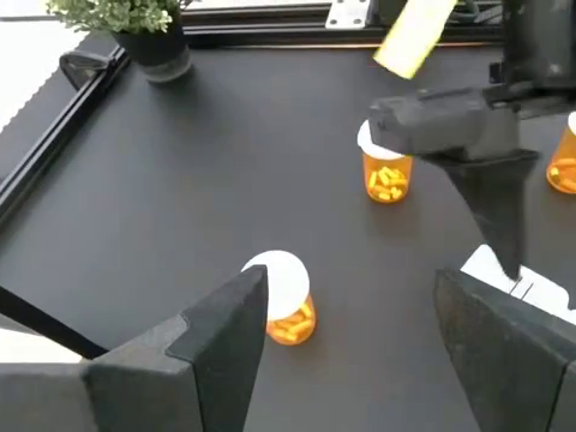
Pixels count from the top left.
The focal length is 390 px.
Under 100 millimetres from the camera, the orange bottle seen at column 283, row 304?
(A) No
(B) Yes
A
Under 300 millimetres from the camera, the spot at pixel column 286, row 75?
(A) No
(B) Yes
A
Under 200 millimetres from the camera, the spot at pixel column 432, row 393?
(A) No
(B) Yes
A
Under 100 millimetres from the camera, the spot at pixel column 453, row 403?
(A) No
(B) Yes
A
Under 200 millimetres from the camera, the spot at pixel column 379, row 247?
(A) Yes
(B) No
B
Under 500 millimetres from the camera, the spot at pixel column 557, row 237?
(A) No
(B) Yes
B
